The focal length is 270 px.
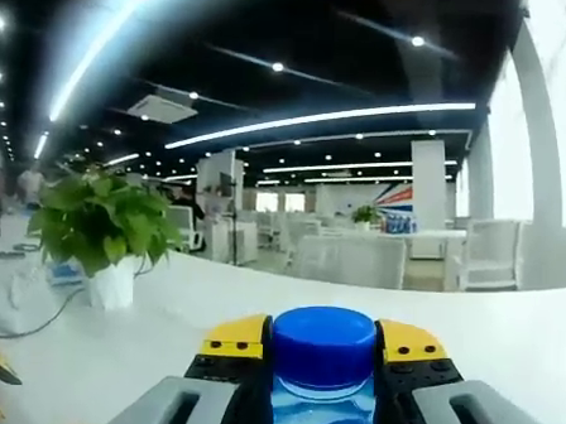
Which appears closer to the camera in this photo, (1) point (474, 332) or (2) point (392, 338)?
(2) point (392, 338)

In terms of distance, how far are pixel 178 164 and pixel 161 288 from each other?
5.144 m

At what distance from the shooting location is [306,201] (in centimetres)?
493.2

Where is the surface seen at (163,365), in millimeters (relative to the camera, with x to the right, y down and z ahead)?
(-199, 247, 346)

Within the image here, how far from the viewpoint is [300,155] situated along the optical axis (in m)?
5.052

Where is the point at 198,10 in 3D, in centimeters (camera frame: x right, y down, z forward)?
(-90.4, -189.3, 194.2)

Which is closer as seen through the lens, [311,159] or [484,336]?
[484,336]

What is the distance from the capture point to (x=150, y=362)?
1.130ft

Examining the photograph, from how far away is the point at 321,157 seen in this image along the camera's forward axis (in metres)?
4.984

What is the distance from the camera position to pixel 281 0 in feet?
6.075

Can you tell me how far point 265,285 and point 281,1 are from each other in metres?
2.357

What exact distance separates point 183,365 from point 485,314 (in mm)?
650

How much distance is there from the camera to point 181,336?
1.516 ft

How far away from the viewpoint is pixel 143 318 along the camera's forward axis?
1.669 ft

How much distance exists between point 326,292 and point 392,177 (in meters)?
4.428

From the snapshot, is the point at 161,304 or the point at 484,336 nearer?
the point at 484,336

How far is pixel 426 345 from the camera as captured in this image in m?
0.072

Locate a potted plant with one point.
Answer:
[99,229]
